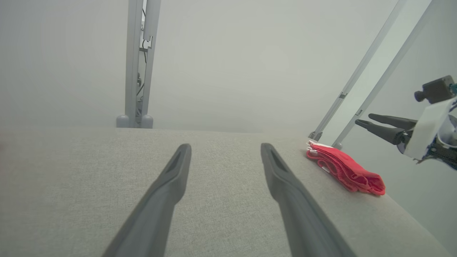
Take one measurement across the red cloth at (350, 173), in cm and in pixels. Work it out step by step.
True size: about 19.4 cm
Edge pixels: (309, 147), (382, 194)
Size in pixels = sqrt((382 - 309)^2 + (194 - 147)^2) = 87 px
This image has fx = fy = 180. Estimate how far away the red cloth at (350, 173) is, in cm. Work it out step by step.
Distance from the camera = focal length * true size / size in pixels = 180 * 19.4 / 87 = 40.1 cm
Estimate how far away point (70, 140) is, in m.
0.268
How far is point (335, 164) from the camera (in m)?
0.396
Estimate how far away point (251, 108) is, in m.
0.803
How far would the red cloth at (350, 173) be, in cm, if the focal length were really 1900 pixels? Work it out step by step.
Distance from the camera = focal length * true size / size in pixels = 1900 * 19.4 / 87 = 423.7 cm
